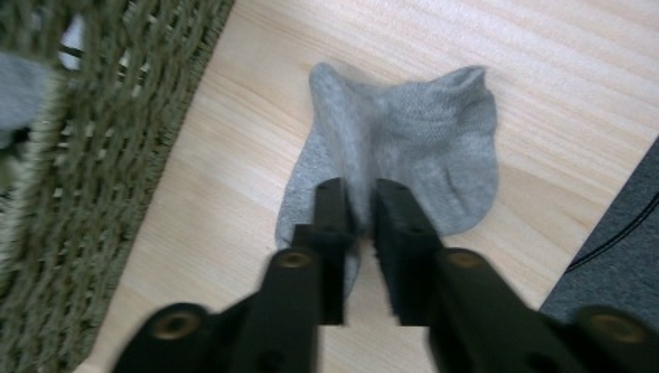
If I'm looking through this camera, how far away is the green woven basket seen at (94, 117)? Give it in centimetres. approx. 11.9 centimetres
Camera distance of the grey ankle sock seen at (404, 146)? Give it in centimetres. approx. 13.7 centimetres
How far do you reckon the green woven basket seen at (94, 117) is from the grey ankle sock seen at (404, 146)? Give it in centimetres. approx. 11.6 centimetres
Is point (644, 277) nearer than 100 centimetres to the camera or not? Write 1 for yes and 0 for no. 1
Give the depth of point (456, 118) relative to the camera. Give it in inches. approx. 4.9 inches
